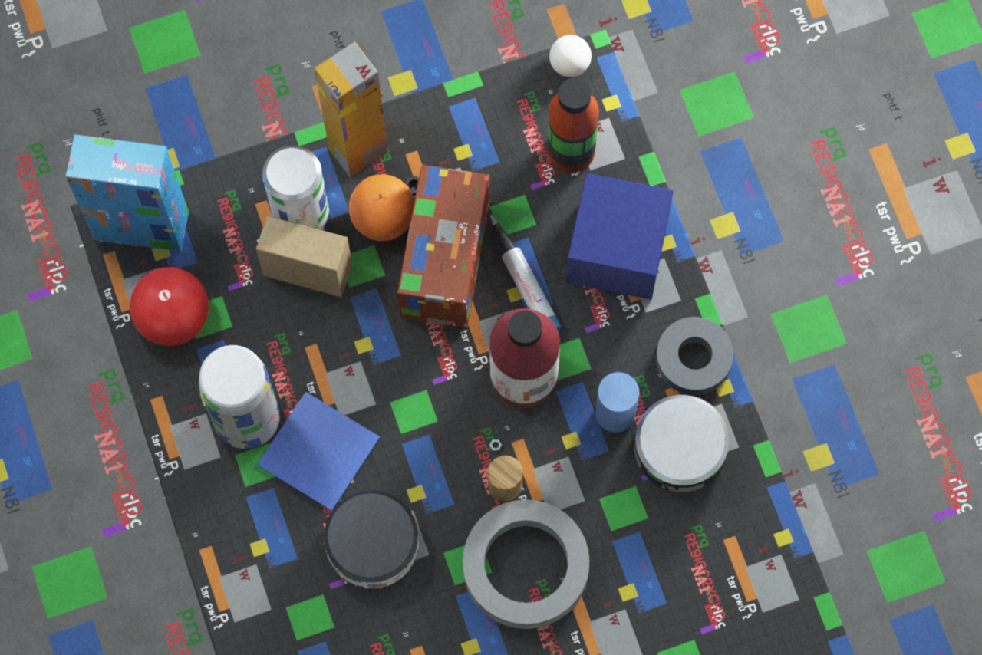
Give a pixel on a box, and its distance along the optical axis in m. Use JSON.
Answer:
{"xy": [304, 256], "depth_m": 2.386}

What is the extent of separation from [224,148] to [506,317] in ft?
3.701

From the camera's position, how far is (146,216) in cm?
238.6

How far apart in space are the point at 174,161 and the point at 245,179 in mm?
899

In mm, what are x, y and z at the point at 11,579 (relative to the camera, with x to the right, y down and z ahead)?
(-589, 309, 3208)

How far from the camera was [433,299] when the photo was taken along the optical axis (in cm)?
237.9

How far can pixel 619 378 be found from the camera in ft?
7.730

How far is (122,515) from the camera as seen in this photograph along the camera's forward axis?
323.1 centimetres

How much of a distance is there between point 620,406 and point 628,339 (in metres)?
0.112

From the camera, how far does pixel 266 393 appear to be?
7.559 feet

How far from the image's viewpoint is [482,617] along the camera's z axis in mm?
2364

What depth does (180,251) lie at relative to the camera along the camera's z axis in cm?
246.9

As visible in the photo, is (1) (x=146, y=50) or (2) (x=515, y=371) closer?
(2) (x=515, y=371)

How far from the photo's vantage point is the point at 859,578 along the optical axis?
126.04 inches

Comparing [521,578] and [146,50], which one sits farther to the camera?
[146,50]

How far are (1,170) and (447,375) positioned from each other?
1134 mm

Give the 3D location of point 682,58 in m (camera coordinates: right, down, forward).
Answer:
(0.250, -0.351, 3.409)
